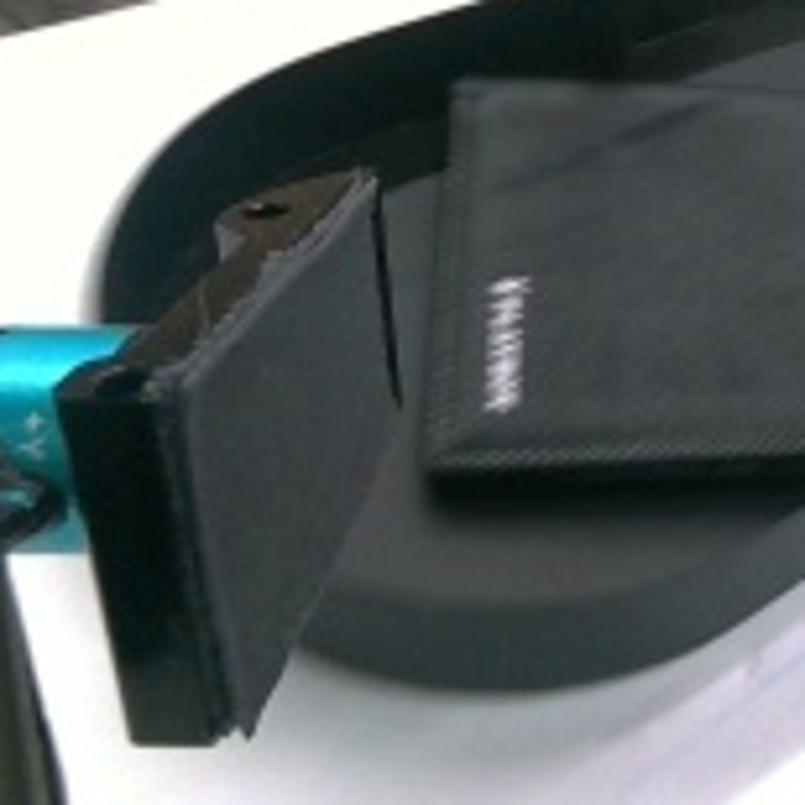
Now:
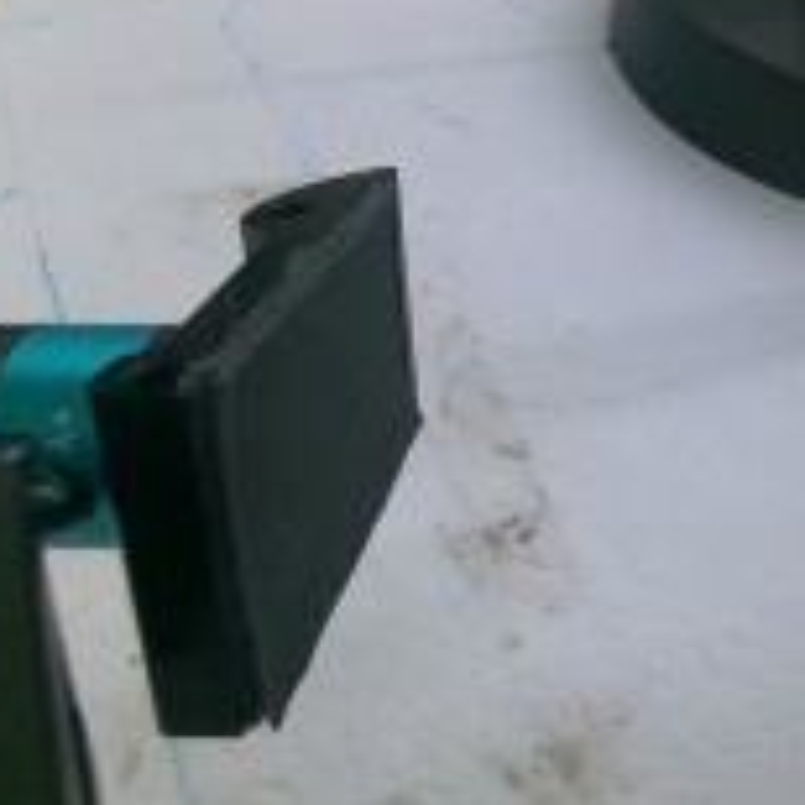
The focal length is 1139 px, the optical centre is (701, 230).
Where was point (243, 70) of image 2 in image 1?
out of view
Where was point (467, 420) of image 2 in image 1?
out of view
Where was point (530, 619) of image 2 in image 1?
out of view
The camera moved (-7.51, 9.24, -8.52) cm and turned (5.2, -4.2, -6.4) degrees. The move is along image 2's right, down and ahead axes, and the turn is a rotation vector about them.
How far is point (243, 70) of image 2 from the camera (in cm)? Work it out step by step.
Same point in image 1: out of view, so can't triangulate
Depth ≈ 27.0 cm
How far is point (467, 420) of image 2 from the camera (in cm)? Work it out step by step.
Same point in image 1: out of view, so can't triangulate
Depth ≈ 20.0 cm
